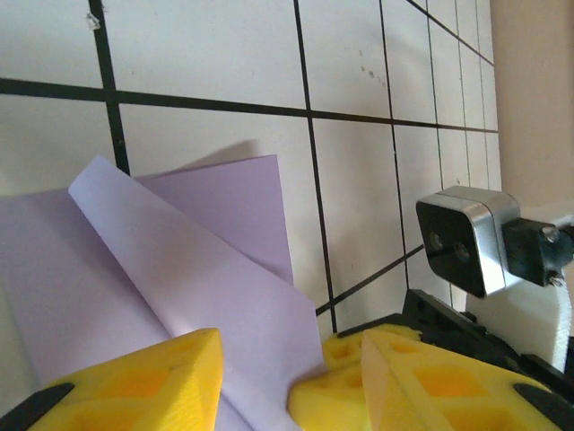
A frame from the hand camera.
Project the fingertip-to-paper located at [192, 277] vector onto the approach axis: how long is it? Looks like 3.1 cm.
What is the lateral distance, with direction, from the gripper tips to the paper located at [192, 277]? From here, 3.4 cm to the left.
